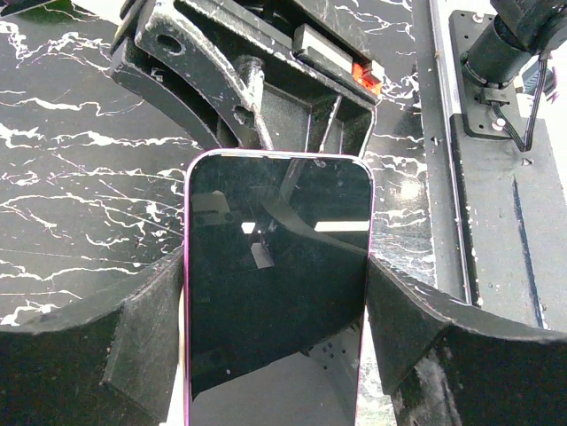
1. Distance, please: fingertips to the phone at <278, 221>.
Around 3 cm.
